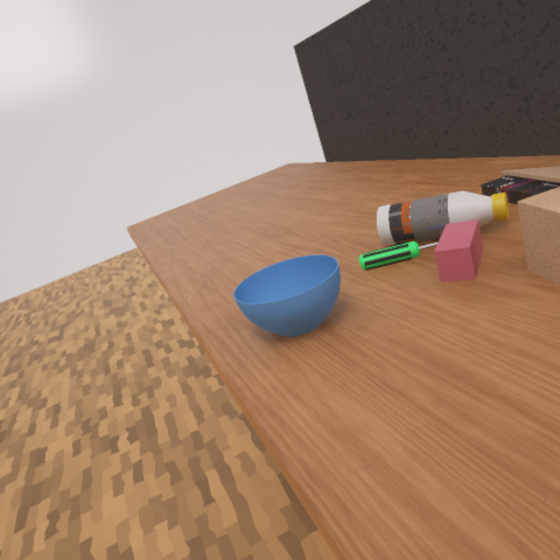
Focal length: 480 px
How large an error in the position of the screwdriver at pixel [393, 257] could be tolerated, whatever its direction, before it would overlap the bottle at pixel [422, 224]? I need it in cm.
2
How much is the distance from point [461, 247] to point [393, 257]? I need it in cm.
10
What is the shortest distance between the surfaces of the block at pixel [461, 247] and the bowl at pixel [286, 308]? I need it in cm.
9
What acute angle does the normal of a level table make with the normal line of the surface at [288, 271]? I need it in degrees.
79
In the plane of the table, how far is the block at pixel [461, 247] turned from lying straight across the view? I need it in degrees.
64
